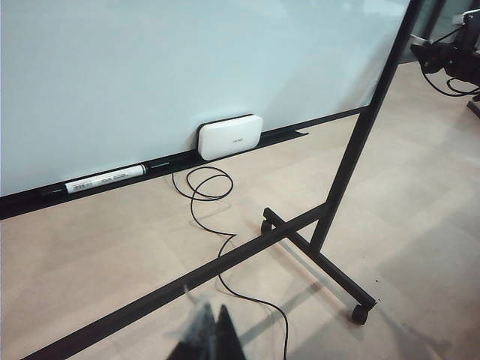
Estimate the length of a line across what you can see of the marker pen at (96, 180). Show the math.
Real size ≈ 17.7 cm
Opposite edges: (41, 194), (169, 163)
Size in pixels = √((169 - 41)² + (194 - 163)²) = 132 px
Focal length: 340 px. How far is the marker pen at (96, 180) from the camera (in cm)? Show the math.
Depth = focal length × real size / size in pixels = 340 × 17.7 / 132 = 45.6 cm
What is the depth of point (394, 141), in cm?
232.7
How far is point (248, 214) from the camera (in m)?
1.501
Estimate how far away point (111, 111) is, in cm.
44.3
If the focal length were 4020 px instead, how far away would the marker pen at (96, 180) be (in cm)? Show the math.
Depth = focal length × real size / size in pixels = 4020 × 17.7 / 132 = 539.0 cm
